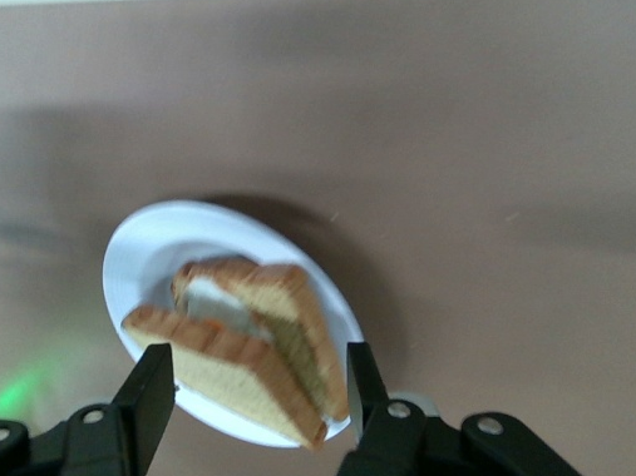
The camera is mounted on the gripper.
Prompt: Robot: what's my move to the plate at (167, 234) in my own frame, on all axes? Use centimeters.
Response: left 7.1 centimeters, up 0.8 centimeters, forward 16.7 centimeters

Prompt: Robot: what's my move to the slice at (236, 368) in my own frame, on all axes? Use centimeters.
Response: left 1.9 centimeters, down 5.6 centimeters, forward 10.4 centimeters

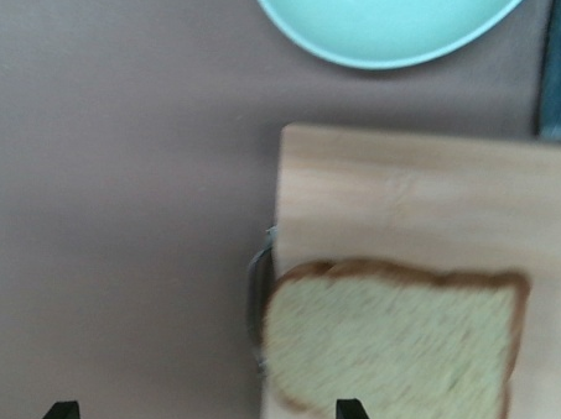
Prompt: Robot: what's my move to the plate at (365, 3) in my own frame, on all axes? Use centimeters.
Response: right 7.4 centimeters, up 16.6 centimeters, forward 9.0 centimeters

